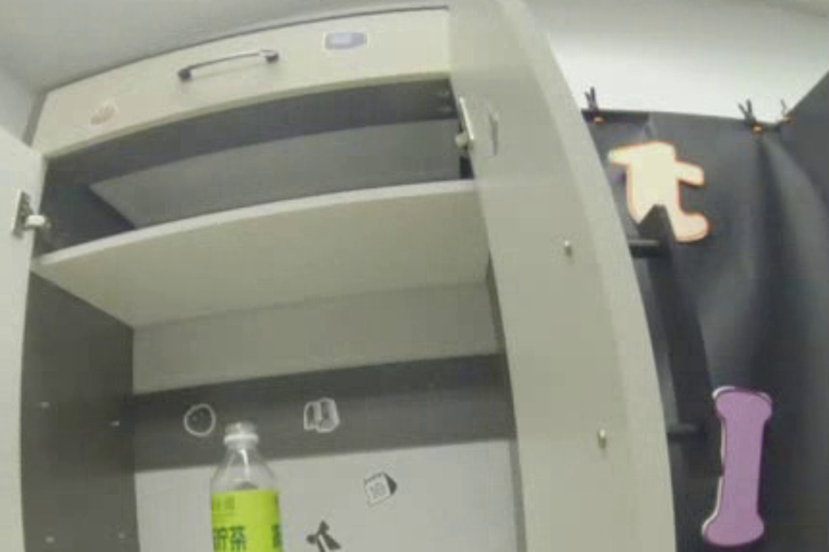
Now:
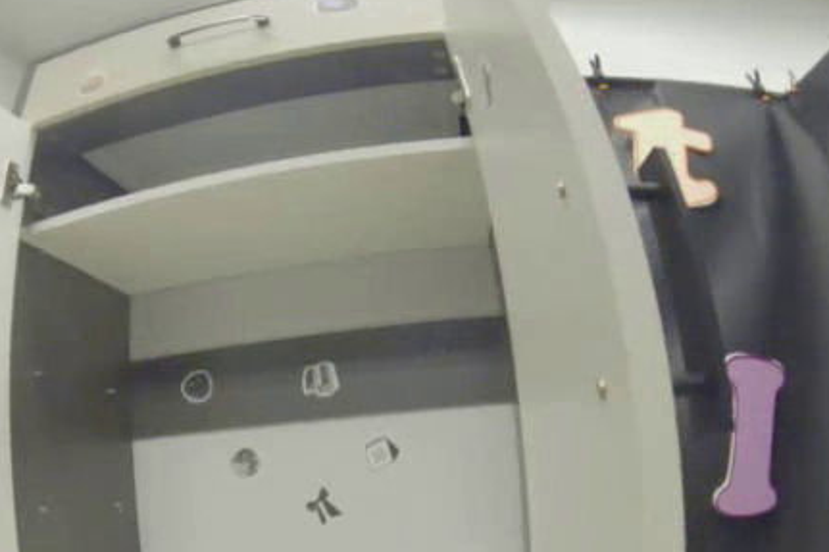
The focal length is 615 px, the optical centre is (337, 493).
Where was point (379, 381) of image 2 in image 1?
[379, 418]
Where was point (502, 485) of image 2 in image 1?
[499, 520]
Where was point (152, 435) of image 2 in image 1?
[155, 468]
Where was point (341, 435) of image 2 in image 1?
[340, 470]
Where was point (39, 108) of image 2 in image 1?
[50, 138]
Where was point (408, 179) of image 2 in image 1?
[411, 220]
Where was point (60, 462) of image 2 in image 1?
[66, 493]
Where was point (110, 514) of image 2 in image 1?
[113, 545]
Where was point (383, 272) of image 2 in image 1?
[383, 308]
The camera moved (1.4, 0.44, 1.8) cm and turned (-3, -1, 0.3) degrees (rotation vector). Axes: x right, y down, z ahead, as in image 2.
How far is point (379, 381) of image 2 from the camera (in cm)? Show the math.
Match in image 1: (379, 418)
Lens distortion: too large to triangulate
Depth by eye ≈ 74.1 cm
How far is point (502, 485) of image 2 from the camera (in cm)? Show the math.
Match in image 1: (499, 520)
Lens distortion: small
With the camera's turn undone = (499, 520) rotated by (3, 1, -0.3) degrees = (510, 487)
Disparity in x = 510 - 502 = 8 px, too small to triangulate
Depth by eye ≈ 71.7 cm
